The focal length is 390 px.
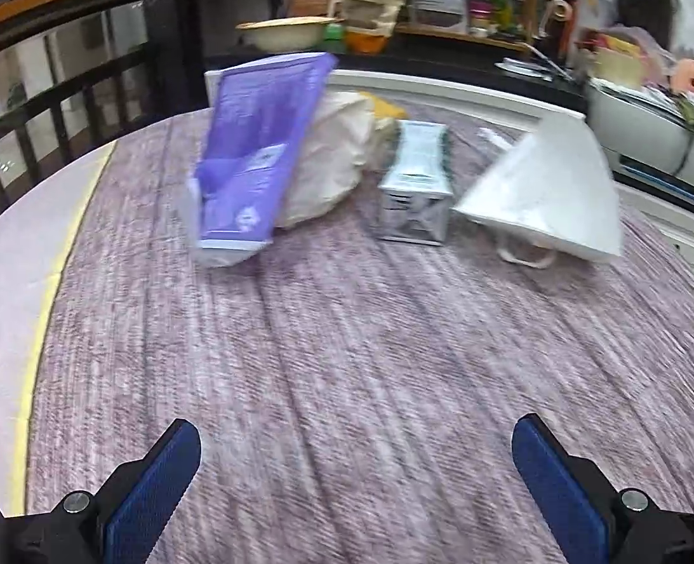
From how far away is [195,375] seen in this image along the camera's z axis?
0.191 m

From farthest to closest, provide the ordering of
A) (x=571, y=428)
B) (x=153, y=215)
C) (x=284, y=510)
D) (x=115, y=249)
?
1. (x=153, y=215)
2. (x=115, y=249)
3. (x=571, y=428)
4. (x=284, y=510)

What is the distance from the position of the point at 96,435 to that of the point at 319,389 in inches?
4.82

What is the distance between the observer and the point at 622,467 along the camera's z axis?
14.2 cm

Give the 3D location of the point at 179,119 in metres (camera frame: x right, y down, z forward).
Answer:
(-0.247, -0.242, 0.504)

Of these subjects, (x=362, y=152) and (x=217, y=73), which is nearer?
(x=362, y=152)

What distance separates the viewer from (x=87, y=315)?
223 mm

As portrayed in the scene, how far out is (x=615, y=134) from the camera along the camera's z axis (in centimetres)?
52.5

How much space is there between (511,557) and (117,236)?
34.8cm

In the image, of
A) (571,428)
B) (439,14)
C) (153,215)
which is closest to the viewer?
(571,428)

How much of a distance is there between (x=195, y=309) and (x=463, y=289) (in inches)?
6.52

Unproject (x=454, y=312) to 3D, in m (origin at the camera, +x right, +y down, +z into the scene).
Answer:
(0.063, 0.018, 0.222)

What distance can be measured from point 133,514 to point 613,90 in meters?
0.745

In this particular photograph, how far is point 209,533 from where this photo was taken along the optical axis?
0.131 m

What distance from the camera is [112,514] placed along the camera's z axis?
60mm

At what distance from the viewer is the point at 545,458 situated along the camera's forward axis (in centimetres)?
8.4

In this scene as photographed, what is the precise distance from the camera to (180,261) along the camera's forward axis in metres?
0.261

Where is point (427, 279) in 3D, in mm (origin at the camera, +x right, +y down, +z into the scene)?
(50, -2, 243)

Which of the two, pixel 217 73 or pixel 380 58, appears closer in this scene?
pixel 380 58

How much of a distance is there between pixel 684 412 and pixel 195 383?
28.4 cm

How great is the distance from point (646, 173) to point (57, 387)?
0.848 meters

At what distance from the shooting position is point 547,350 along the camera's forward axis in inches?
7.81

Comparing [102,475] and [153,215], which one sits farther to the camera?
[153,215]
